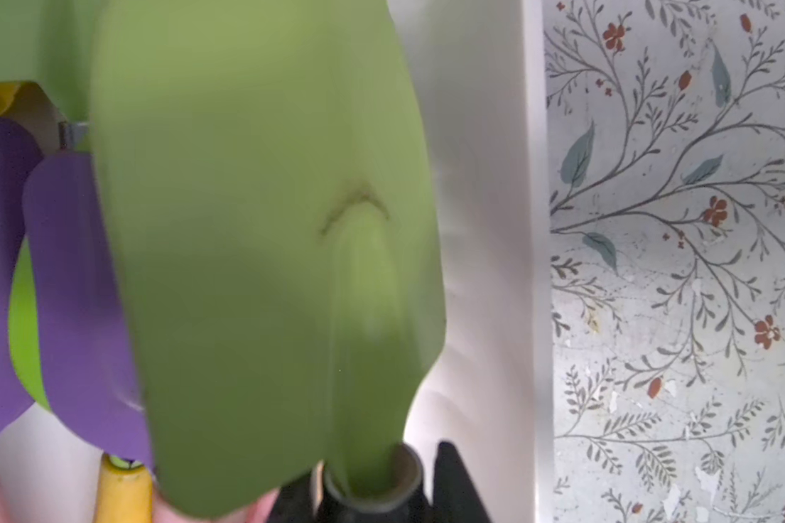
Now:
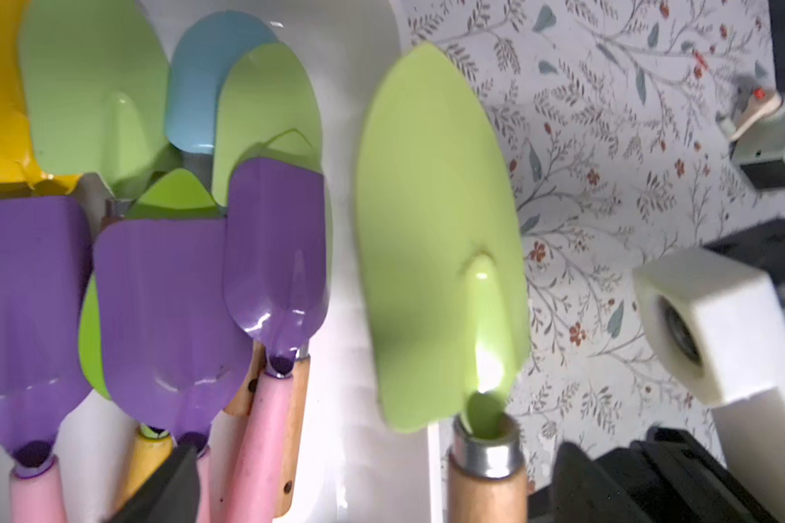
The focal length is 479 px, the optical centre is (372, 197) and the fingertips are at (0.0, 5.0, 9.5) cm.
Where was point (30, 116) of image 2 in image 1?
out of view
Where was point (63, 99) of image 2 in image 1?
out of view
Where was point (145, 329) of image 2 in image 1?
[97, 315]
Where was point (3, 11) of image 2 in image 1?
out of view
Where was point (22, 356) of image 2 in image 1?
out of view
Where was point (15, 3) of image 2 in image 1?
out of view
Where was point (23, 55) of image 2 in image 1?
out of view
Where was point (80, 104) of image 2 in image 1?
out of view
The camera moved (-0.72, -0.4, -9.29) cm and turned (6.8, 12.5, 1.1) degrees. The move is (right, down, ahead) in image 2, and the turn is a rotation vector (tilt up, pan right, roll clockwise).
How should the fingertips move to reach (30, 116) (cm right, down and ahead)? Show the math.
Same point in image 1: out of view, so can't triangulate
Estimated depth ≈ 19.8 cm
Right of the camera ≈ -14.2 cm
Down from the camera ≈ -3.2 cm
From the fingertips = (right, down, depth) - fingertips = (-14.2, -3.2, 19.8) - (0.0, 5.0, 9.5) = (-14.2, -8.2, 10.3) cm
Would the fingertips close on that exact spot? no
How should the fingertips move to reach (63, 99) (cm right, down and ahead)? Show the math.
Same point in image 1: out of view, so can't triangulate
Estimated depth ≈ 20.7 cm
Right of the camera ≈ -13.4 cm
Down from the camera ≈ -4.0 cm
From the fingertips = (right, down, depth) - fingertips = (-13.4, -4.0, 20.7) - (0.0, 5.0, 9.5) = (-13.4, -9.0, 11.2) cm
Would the fingertips close on that exact spot? no
